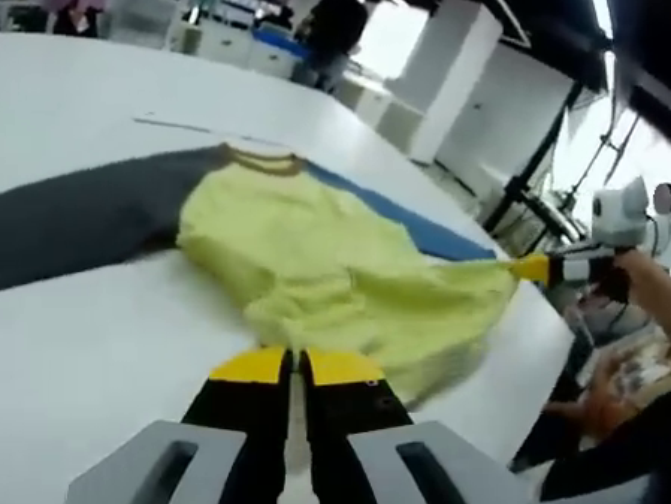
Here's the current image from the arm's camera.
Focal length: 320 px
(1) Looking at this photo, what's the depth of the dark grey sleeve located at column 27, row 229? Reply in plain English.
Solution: 16.3 cm.
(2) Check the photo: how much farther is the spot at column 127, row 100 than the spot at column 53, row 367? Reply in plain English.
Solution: Roughly 27.9 cm.
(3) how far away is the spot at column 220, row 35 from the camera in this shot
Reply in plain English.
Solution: Its depth is about 177.3 cm.
